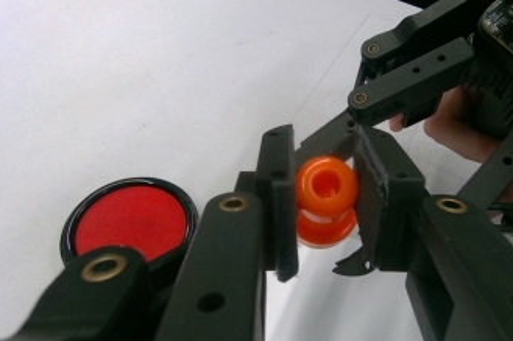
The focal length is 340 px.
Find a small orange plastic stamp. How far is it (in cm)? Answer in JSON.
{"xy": [326, 182], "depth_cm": 10.7}
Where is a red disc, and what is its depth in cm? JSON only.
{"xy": [134, 218], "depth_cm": 18.3}
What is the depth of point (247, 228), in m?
0.071
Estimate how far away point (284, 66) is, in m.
0.305
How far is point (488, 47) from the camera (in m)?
0.122
